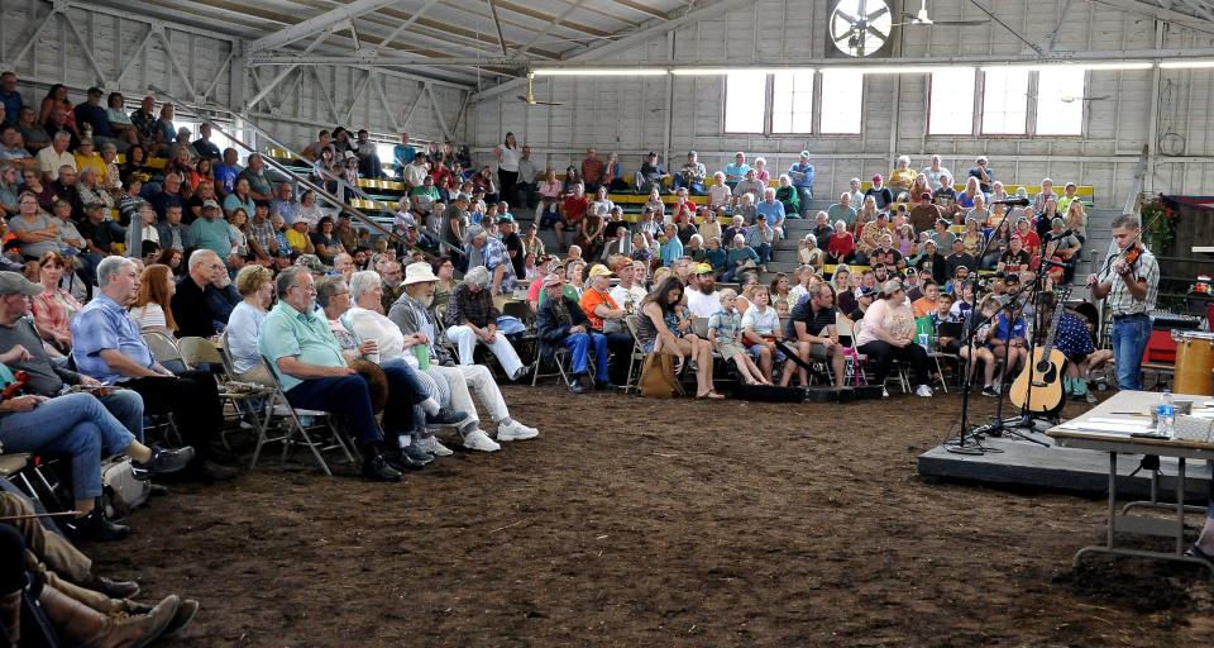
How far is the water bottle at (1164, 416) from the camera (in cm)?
461.7
